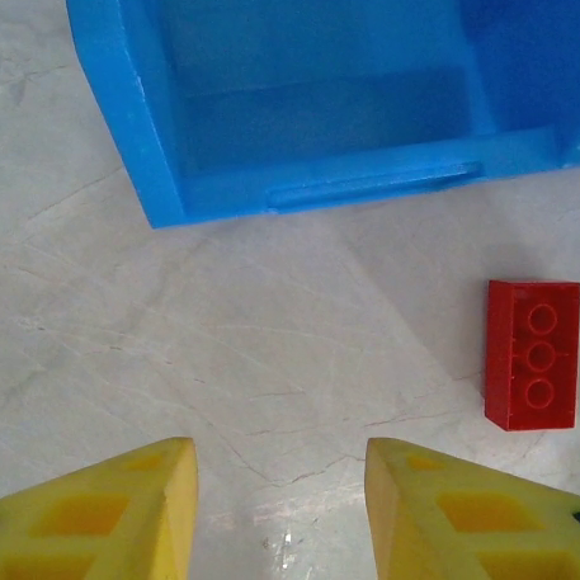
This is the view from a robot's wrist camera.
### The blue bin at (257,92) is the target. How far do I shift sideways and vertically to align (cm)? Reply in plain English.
Jog 0.9 centimetres to the left and 5.0 centimetres up.

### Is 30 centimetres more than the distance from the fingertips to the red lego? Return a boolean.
True

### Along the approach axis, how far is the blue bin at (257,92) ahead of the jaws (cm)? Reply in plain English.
15.7 centimetres more.

